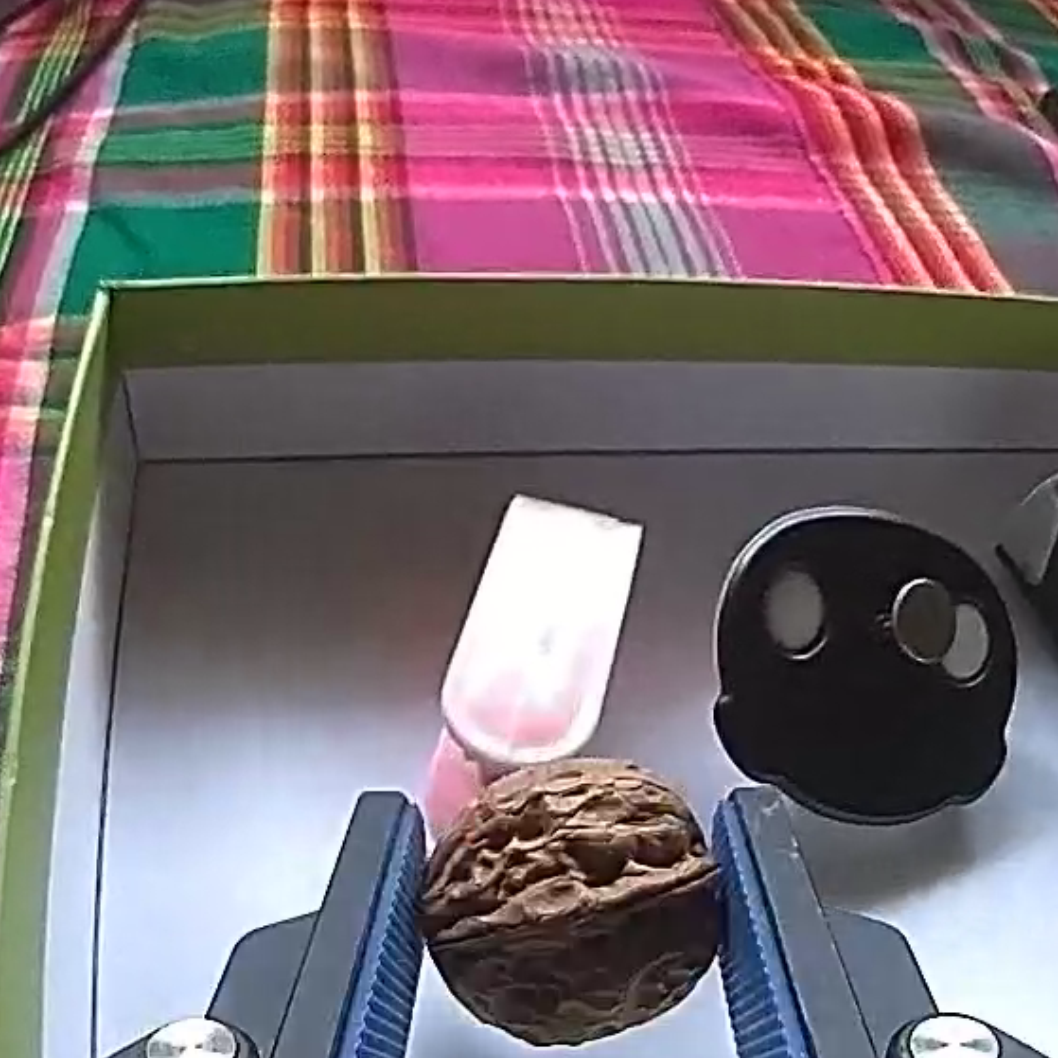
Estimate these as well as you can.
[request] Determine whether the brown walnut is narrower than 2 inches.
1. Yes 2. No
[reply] 1. Yes
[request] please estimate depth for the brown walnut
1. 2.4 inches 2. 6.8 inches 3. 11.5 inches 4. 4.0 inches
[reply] 4. 4.0 inches
